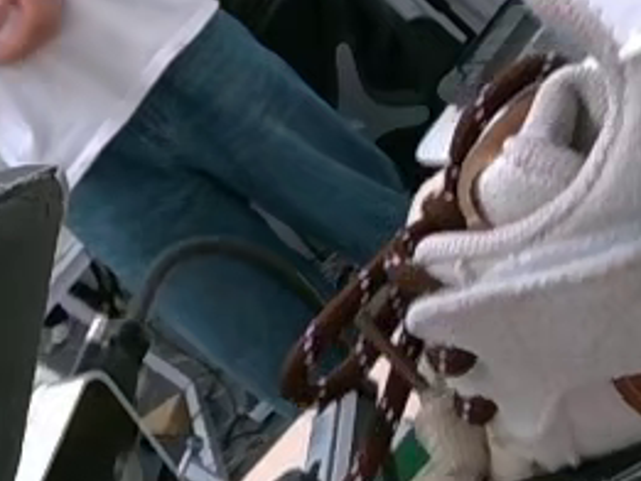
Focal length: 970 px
- Could you estimate how far the spot at [6, 52] is from the camera? Answer in mm.
= 1044
- How far away does the spot at [234, 111] sit from the point where this was shot? Answer in mm.
= 1176
- Next, the distance between the spot at [153, 35] and the spot at [200, 104]. Answer in mm.
= 101
- From this vantage point, how far off is the spot at [136, 148]? Answer in mm.
= 1182
- How far back from the lens is the spot at [335, 168]? Answer in mm.
= 1235
- Depth estimate for the spot at [200, 104], please. Answer in mm.
= 1161
- Is the spot at [153, 35] less than 2000 mm away from where the picture was taken? Return a boolean.
= True
- Estimate how far from the lens the spot at [35, 121] is. Answer in mm.
= 1110
